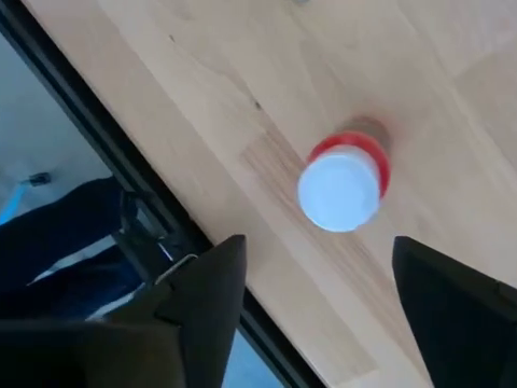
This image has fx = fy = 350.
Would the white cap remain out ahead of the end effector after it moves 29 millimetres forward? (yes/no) no
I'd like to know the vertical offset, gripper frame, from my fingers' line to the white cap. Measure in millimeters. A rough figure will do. That's 15 millimetres up, gripper frame.
